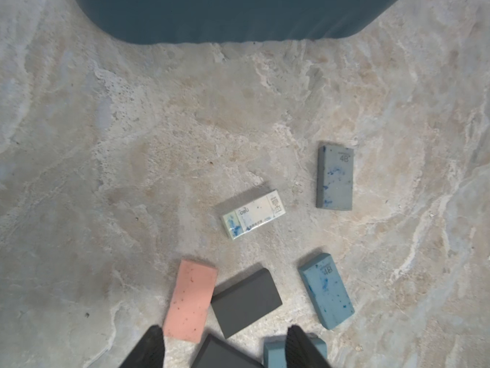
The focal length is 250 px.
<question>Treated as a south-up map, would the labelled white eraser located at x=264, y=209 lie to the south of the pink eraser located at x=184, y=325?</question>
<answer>yes</answer>
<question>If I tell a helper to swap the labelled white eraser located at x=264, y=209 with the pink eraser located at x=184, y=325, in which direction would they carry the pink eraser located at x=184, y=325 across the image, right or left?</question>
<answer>right</answer>
